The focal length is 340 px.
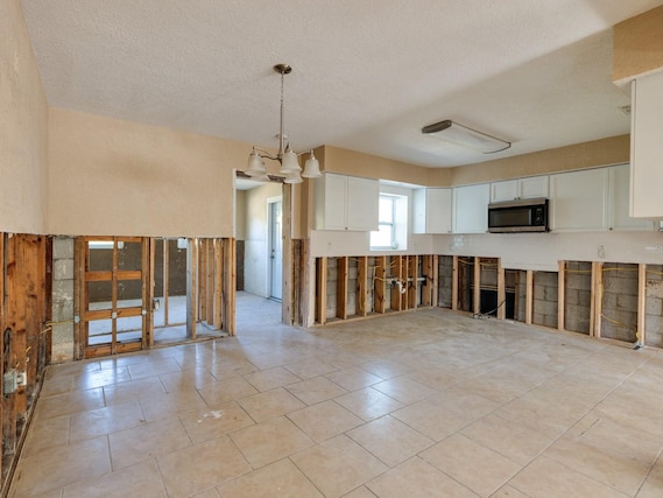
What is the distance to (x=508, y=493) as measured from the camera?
1803 mm

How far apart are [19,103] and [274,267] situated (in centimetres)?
585

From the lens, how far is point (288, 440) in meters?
2.25

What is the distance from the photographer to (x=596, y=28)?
87.7 inches

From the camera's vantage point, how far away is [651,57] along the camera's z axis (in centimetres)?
203

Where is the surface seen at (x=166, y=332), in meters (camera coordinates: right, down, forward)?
(-2.32, 1.17, 4.74)

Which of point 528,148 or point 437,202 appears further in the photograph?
point 437,202

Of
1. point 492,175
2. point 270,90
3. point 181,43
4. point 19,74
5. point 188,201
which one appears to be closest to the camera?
point 19,74

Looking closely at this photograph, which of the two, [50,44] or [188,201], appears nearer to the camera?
[50,44]

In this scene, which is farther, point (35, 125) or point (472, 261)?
point (472, 261)

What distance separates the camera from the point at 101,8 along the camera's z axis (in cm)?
204

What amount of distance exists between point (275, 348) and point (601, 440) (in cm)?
311

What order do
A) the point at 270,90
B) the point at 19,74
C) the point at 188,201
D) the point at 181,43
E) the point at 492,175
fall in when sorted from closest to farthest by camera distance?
the point at 19,74 < the point at 181,43 < the point at 270,90 < the point at 188,201 < the point at 492,175

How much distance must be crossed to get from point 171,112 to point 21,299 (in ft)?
7.45

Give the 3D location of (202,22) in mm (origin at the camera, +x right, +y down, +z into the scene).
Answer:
(-832, -1451, 2177)

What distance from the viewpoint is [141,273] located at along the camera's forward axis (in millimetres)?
4062

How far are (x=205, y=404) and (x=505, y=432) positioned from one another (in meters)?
2.24

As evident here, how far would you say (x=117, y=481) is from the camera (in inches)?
72.7

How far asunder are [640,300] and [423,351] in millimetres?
2867

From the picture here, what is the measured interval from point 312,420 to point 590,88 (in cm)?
366

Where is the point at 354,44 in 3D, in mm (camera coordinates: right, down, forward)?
(163, -1440, 2411)

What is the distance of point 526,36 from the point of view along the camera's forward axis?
2.32m

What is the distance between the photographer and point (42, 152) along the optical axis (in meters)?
3.06
